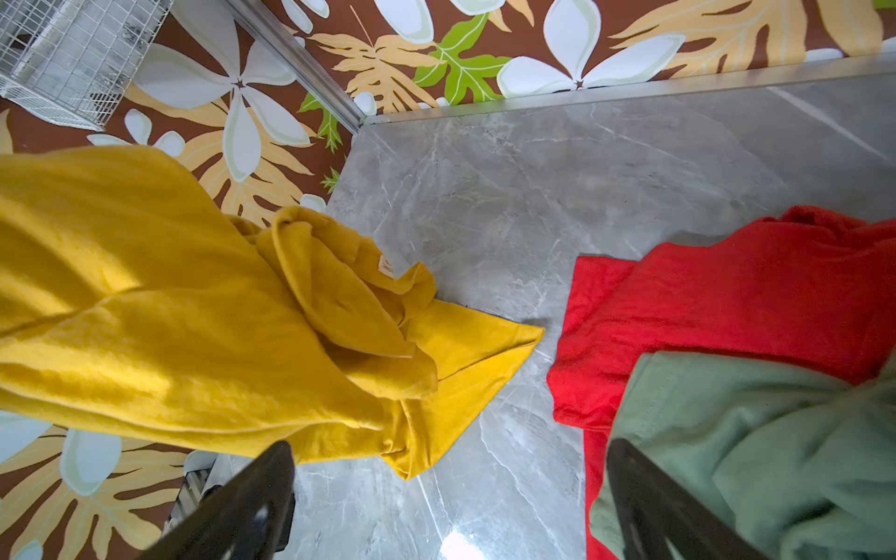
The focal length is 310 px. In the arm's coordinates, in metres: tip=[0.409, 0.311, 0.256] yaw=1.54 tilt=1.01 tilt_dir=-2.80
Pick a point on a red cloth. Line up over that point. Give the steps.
Red cloth: pixel (785, 294)
Going straight down, the gripper lands at: (580, 442)
Gap right in the picture: about 0.151 m
Gap up in the picture: about 0.081 m
Picture right, in the arm's axes = (cos(yaw), sin(yaw)) = (cos(1.54), sin(1.54)) = (0.031, 1.000)
Picture up, in the arm's axes = (-sin(yaw), cos(yaw)) = (-1.000, 0.031)
Move = gap right * picture right + gap up * picture up = 0.151 * (0.031, 1.000) + 0.081 * (-1.000, 0.031) = (-0.076, 0.154) m
Target = tip + move = (0.409, 0.311) + (-0.076, 0.154) = (0.333, 0.465) m
Length of the move = sqrt((-0.076)^2 + 0.154^2) = 0.172 m
Lined up before moving (within 0.02 m)? 0.172 >= 0.02, so no
